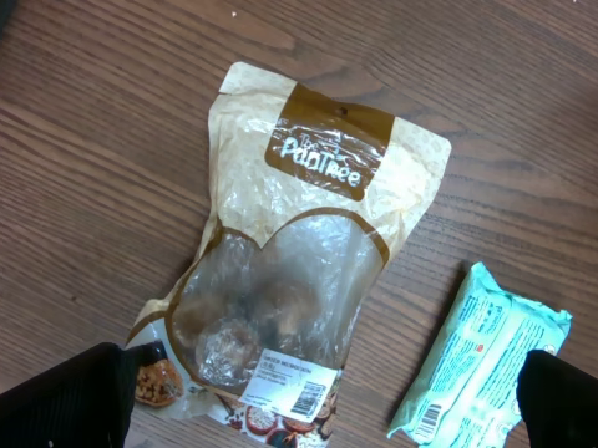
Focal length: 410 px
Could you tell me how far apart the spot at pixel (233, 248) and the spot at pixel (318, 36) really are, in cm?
Just about 15.3 cm.

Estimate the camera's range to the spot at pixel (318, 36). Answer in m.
0.271 m.

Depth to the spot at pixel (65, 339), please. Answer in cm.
About 27.0 cm from the camera.

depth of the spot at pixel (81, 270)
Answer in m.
0.270 m.

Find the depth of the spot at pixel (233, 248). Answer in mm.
Its depth is about 236 mm.

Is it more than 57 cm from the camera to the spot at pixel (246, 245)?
nope

